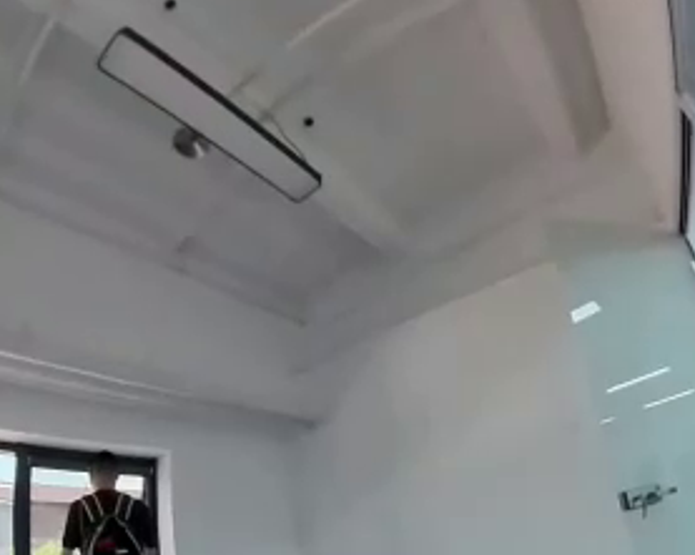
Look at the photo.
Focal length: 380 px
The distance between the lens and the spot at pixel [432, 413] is 89 in.
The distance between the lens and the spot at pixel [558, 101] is 91 in.
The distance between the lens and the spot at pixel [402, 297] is 116 in.
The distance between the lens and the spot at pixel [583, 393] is 66 in.
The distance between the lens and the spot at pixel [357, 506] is 93 in.
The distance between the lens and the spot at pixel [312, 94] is 92 in.
